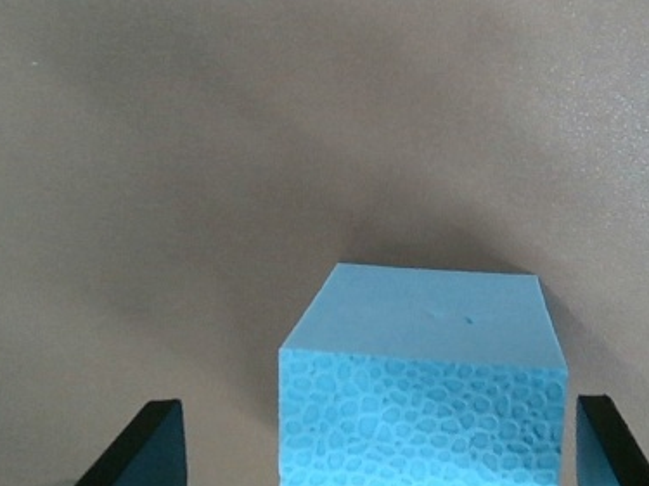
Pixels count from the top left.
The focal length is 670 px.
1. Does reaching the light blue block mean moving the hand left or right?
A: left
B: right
B
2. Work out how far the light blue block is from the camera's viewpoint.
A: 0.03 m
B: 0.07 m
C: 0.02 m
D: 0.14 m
D
